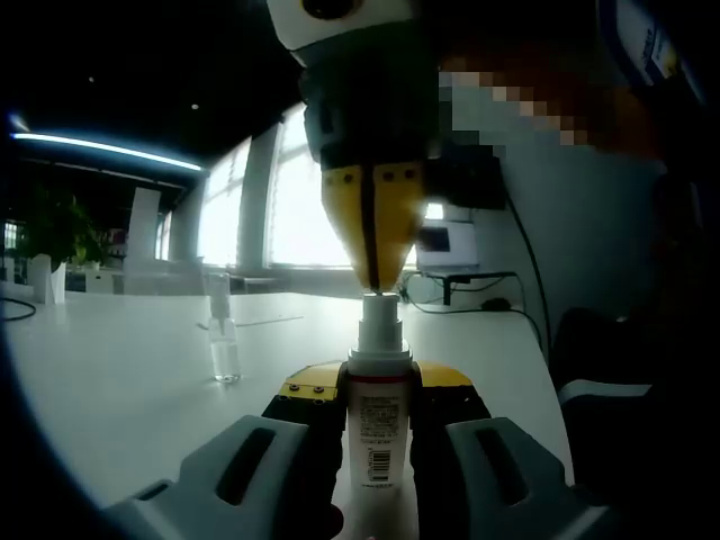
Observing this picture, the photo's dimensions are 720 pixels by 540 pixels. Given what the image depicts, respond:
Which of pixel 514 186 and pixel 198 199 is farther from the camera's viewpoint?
pixel 198 199

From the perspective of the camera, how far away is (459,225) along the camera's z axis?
1.09m

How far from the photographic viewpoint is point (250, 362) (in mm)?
283

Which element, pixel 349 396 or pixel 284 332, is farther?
pixel 284 332

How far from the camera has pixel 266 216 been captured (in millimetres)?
2318

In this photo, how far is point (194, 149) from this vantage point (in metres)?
2.71

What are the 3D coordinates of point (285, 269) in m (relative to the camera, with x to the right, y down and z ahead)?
(-0.656, 0.071, 2.114)

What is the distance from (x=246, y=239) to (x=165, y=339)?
2.41 meters

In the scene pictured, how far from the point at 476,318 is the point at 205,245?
12.188 ft

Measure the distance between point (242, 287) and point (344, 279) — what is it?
0.77 meters

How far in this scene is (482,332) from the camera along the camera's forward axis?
1.416 feet

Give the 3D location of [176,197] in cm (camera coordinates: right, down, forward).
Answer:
(-376.9, -133.3, 379.6)

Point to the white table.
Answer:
(124, 383)

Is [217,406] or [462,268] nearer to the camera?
[217,406]

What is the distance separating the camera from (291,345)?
1.248 ft

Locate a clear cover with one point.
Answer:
(223, 332)

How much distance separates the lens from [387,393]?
86 mm

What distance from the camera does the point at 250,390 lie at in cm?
20.4

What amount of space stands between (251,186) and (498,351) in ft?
9.42
